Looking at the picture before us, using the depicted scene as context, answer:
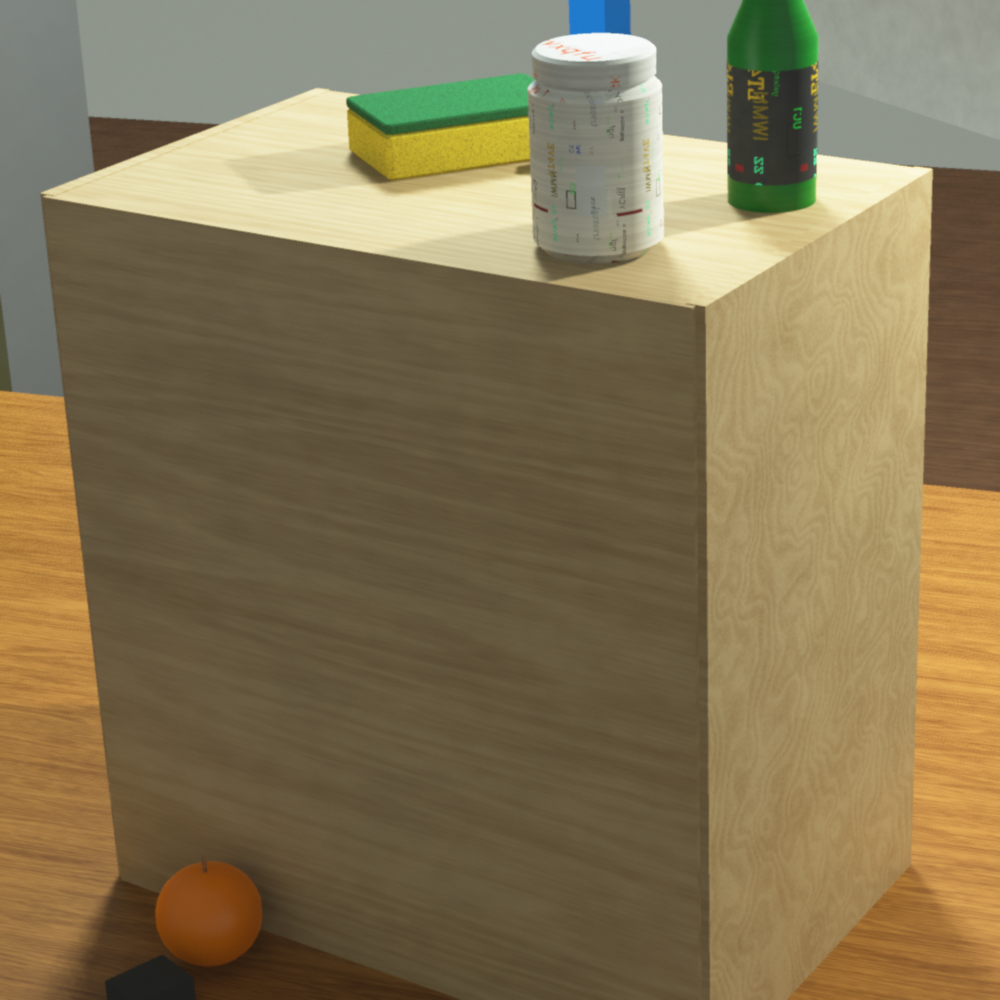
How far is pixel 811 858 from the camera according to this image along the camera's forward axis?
56.25 inches

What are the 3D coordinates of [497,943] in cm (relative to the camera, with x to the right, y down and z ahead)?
(-0.1, 24.9, 141.7)

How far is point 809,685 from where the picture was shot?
1380mm

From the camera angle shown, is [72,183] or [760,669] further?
[72,183]

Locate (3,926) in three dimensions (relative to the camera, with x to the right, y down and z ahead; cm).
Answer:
(-30.3, 26.0, 153.9)

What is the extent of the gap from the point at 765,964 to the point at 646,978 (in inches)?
3.09

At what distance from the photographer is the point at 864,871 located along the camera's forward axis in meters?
1.501

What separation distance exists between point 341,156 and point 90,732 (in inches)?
20.12

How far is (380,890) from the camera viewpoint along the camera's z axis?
4.774ft

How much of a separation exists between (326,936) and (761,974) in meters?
0.266

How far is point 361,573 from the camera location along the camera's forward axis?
4.507ft

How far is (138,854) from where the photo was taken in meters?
1.565

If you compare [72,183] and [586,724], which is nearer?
[586,724]

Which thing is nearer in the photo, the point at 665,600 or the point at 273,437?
the point at 665,600

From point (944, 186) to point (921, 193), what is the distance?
176.33 inches

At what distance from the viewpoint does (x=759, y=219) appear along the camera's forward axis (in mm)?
1316

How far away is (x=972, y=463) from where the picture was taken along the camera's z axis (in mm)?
4271
